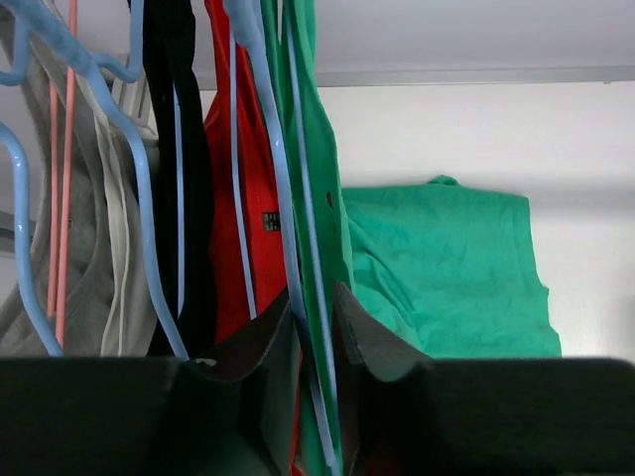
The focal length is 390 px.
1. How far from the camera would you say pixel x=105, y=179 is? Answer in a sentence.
That's 28.9 cm.
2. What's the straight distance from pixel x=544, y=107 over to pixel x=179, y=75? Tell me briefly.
About 49.1 cm, straight-line.
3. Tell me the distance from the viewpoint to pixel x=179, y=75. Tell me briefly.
About 23.2 cm.
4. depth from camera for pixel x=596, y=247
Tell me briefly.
47.7 cm from the camera.
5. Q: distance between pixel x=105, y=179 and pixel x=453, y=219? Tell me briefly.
Best guess: 38.0 cm.
